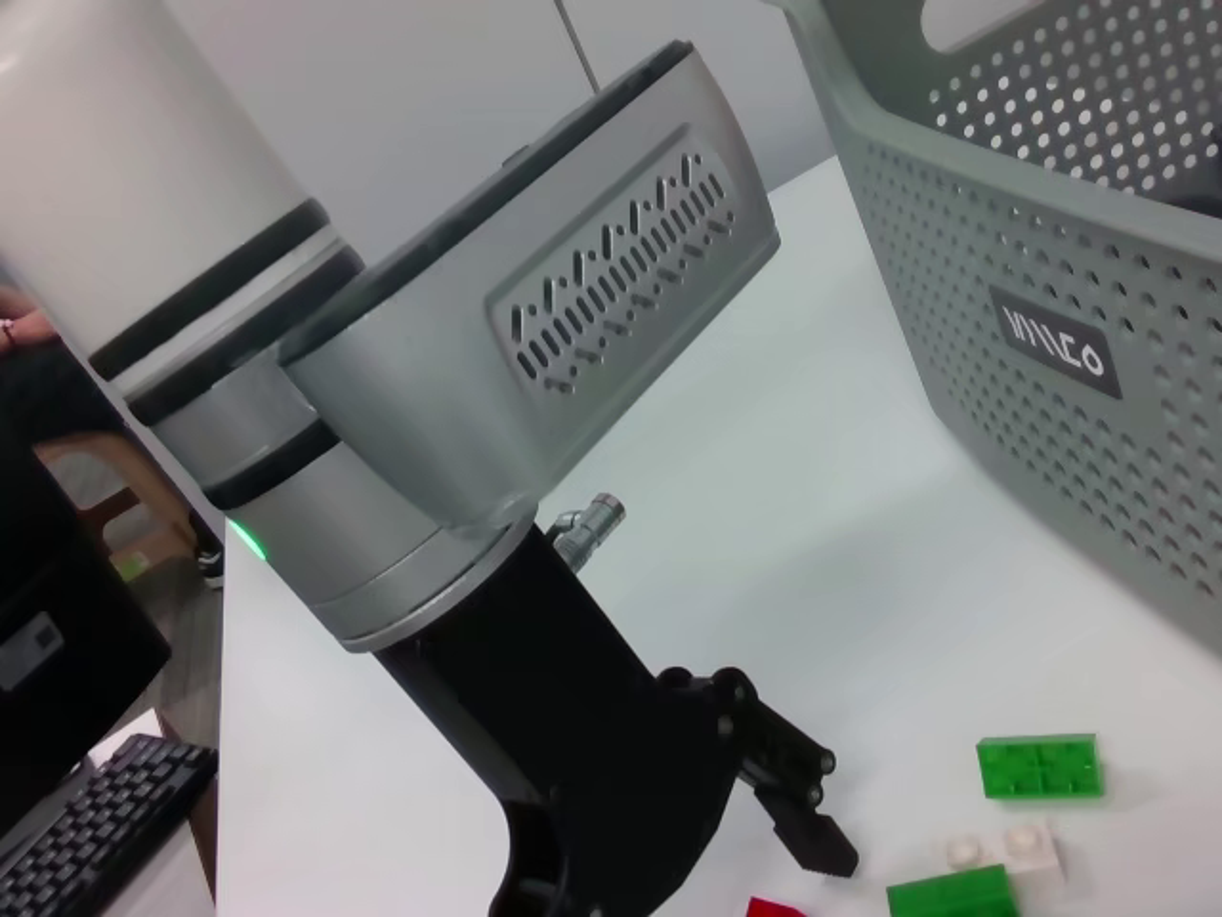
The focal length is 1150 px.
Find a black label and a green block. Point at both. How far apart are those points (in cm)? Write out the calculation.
Black label: pixel (1066, 344), depth ≈ 32.0 cm
Green block: pixel (1024, 765), depth ≈ 33.4 cm
Offset across the image ≈ 11.9 cm
Depth offset = 33.4 − 32.0 = 1.4 cm
Total distance = √(offset across the image² + depth offset²) = √(11.9² + 1.4²) = 12.0 cm
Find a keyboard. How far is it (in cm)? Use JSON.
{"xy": [138, 797], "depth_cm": 85.9}
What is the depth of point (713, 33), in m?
0.776
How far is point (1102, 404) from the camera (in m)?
0.319
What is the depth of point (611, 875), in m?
0.266
